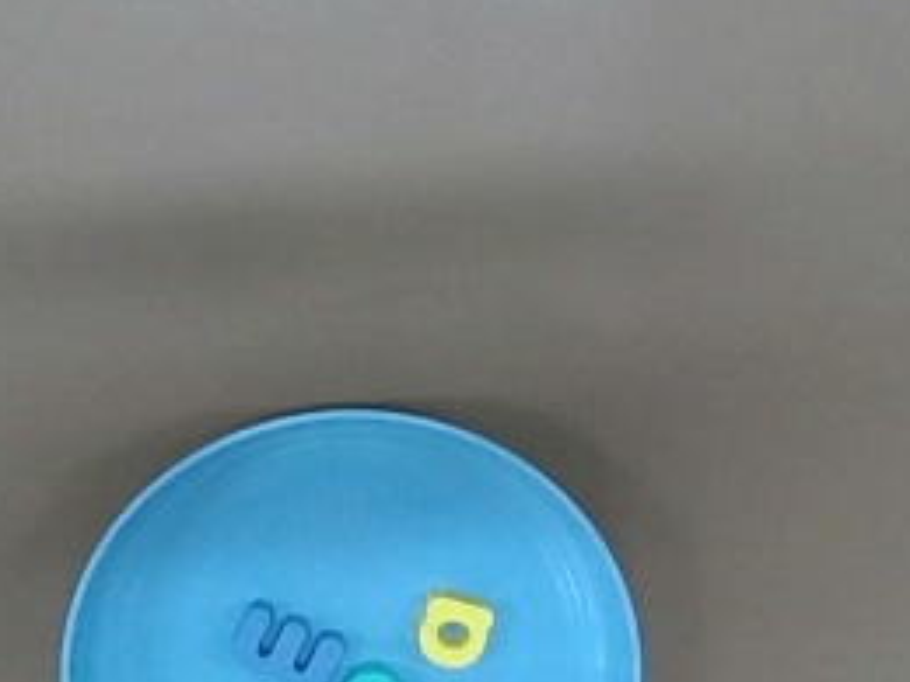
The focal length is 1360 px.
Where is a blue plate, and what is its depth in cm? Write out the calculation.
Position in the image: (351, 666)
Endpoints: (64, 675), (638, 675)
Apparent size = 638 - 64 = 574 px
Physical size ≈ 19.7 cm
Depth = focal length × physical size / apparent size = 1360 × 19.7 / 574 = 46.7 cm
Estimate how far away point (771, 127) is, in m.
0.455
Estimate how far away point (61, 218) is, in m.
0.454
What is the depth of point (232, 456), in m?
0.461
